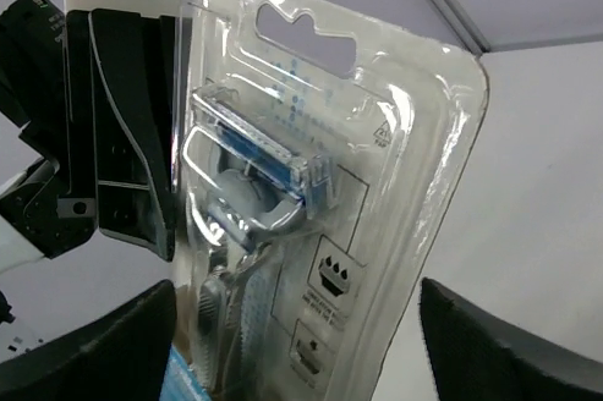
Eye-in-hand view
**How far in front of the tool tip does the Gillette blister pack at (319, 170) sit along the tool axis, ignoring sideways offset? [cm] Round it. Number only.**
1

